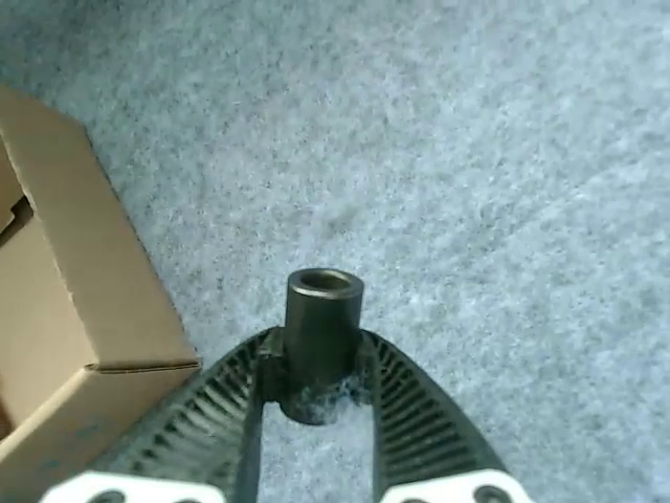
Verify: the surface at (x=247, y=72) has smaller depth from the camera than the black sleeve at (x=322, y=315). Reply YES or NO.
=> NO.
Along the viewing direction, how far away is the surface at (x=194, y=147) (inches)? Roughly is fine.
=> 8 in.
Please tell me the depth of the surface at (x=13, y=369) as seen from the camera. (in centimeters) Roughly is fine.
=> 23 cm.
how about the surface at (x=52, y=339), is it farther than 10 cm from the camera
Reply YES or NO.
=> YES.
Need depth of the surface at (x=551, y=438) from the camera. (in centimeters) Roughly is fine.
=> 14 cm.
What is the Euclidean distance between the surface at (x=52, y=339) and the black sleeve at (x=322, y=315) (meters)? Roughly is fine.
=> 0.18 m.
